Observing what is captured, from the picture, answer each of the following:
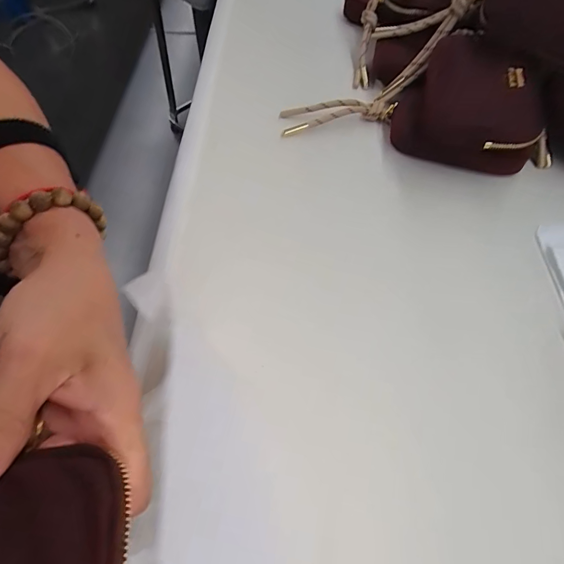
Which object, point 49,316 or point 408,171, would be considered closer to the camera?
point 49,316

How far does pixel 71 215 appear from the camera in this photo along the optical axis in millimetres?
203

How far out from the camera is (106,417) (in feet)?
0.491

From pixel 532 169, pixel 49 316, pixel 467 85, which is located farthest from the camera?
pixel 532 169

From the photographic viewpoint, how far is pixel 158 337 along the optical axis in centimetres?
22.1

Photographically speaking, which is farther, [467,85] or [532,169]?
[532,169]

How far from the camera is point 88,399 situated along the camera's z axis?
0.497ft

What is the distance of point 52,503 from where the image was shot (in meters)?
0.130

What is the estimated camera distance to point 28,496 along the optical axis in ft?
0.430

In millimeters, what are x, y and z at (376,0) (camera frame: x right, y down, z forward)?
(93, -275, 371)

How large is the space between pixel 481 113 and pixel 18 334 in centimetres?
31.6

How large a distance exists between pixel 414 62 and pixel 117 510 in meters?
0.389

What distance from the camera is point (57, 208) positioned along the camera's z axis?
19.9cm

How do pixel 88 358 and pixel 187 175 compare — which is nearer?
pixel 88 358

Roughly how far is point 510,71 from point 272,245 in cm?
24.4

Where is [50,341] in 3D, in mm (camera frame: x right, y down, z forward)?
(-89, 23, 147)

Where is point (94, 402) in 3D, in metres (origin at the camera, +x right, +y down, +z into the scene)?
(-0.075, 0.048, 0.151)

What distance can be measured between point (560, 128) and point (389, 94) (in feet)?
0.464

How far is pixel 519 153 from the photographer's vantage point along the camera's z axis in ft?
0.953

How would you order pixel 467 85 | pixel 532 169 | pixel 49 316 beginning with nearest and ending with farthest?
pixel 49 316, pixel 467 85, pixel 532 169

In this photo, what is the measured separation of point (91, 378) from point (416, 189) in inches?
11.62

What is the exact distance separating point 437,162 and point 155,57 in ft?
4.967

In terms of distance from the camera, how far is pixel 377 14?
376 millimetres
